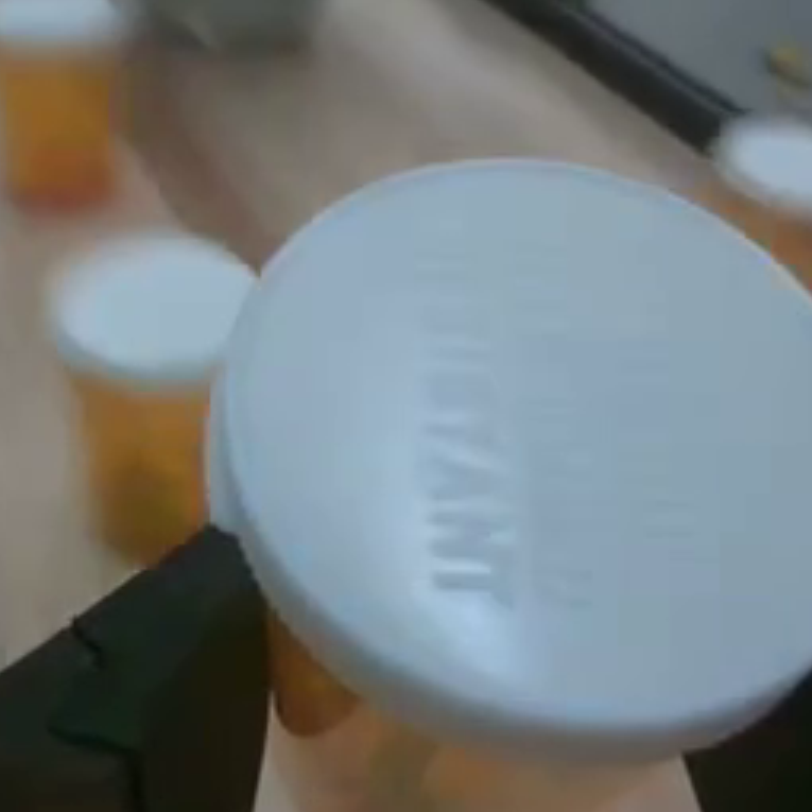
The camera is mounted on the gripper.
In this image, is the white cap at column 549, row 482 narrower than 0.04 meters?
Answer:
No
